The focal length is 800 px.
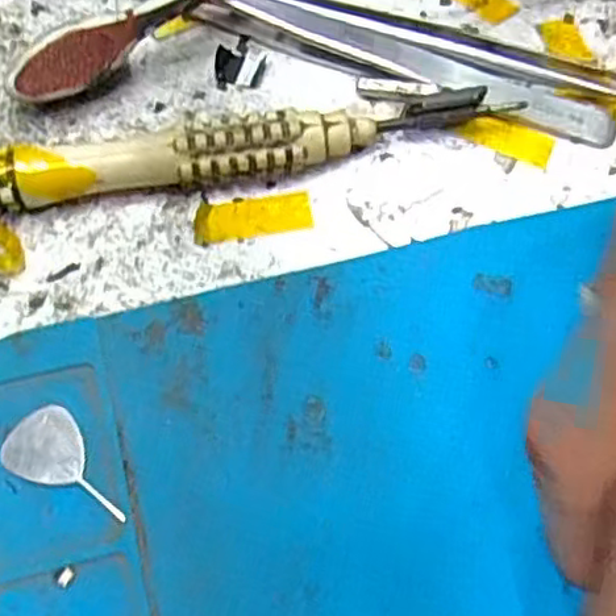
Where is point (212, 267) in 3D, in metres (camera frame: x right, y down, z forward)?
(-0.020, -0.009, 0.170)

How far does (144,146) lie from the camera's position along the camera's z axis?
168 millimetres

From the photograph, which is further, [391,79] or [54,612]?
[391,79]

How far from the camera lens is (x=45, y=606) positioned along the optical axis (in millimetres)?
137

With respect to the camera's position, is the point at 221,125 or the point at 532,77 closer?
the point at 221,125

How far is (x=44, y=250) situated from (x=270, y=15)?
3.10 inches

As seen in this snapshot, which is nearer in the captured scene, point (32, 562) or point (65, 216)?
point (32, 562)

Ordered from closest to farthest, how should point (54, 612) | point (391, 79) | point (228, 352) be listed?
point (54, 612)
point (228, 352)
point (391, 79)

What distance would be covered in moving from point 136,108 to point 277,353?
72mm

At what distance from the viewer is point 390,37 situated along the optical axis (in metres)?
0.194

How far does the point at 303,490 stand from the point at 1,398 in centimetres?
6.0

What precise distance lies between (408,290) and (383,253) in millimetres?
10

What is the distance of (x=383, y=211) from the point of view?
0.178 meters

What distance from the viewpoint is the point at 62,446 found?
0.488 ft

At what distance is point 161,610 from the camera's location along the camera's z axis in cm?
13.8

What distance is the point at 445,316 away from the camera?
0.165 meters

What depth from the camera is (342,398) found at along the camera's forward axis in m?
0.157

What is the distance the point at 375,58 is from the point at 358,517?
108 millimetres

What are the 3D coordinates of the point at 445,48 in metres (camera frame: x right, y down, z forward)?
(0.033, -0.062, 0.193)

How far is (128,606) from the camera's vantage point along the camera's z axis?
137 millimetres

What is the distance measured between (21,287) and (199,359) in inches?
1.63

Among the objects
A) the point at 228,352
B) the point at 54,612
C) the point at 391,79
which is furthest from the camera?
the point at 391,79

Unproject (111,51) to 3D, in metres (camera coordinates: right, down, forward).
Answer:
(-0.044, -0.057, 0.178)
